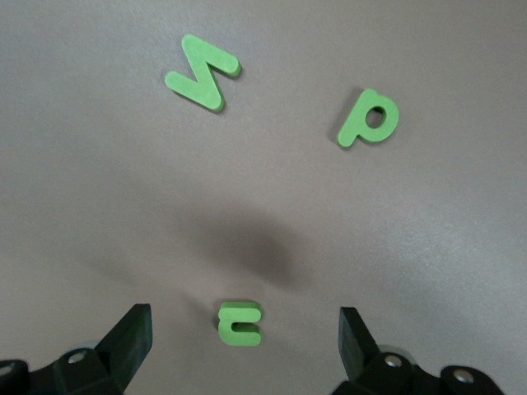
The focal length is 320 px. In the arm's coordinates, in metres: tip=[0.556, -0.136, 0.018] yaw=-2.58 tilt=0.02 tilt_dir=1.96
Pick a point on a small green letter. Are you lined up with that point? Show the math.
Small green letter: pixel (240, 323)
Going straight down, the gripper lands at: (248, 306)
Gap right in the picture ≈ -0.005 m
Gap up in the picture ≈ -0.014 m
Picture right, in the arm's axes = (cos(yaw), sin(yaw)) = (cos(-2.58), sin(-2.58)) = (-0.846, -0.533)
Picture up, in the arm's axes = (-sin(yaw), cos(yaw)) = (0.533, -0.846)
Move = gap right × picture right + gap up × picture up = -0.005 × (-0.846, -0.533) + (-0.014) × (0.533, -0.846) = (-0.003, 0.015) m
Goal = tip + move = (0.556, -0.136) + (-0.003, 0.015) = (0.553, -0.121) m
Length of the move = √((-0.003)² + 0.015²) = 0.015 m
Lined up (within 0.02 m)? 0.015 < 0.02, so yes
